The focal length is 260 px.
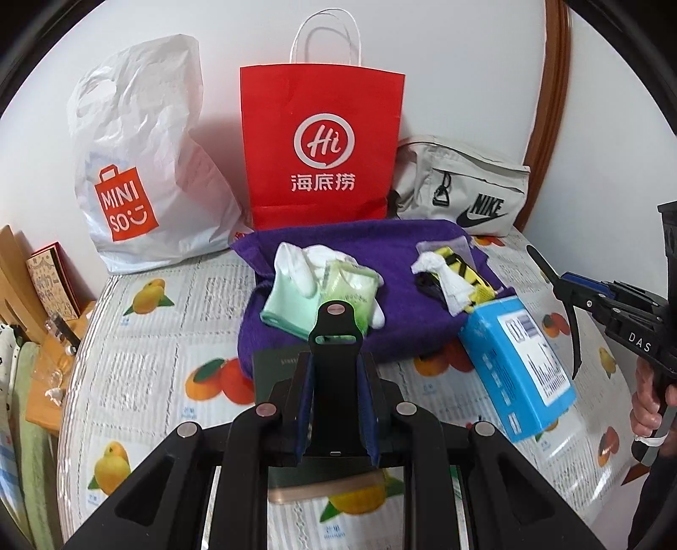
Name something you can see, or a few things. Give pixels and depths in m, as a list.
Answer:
- red bag (322, 144): 0.322 m
- purple towel (394, 241): 0.414 m
- bed (140, 364): 0.231 m

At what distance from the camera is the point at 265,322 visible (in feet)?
0.799

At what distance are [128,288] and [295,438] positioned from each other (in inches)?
15.25

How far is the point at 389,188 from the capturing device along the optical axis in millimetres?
396

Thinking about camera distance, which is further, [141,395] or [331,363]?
[141,395]

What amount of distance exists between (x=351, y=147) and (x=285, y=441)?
1.215 feet

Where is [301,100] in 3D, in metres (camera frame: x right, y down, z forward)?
(-0.043, -0.254, 0.271)

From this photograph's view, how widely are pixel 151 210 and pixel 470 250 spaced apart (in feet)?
1.501

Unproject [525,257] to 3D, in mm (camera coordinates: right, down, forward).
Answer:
(423, -81, 457)

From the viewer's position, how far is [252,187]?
1.165ft

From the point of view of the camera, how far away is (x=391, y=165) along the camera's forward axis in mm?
365

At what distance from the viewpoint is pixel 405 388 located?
0.250 m

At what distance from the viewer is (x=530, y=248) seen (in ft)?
0.602

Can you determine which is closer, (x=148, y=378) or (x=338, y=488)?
(x=338, y=488)

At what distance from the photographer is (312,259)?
0.937 ft

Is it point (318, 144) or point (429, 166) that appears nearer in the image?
point (318, 144)

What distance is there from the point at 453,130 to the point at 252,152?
1.434 ft

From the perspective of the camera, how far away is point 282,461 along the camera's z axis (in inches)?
2.51
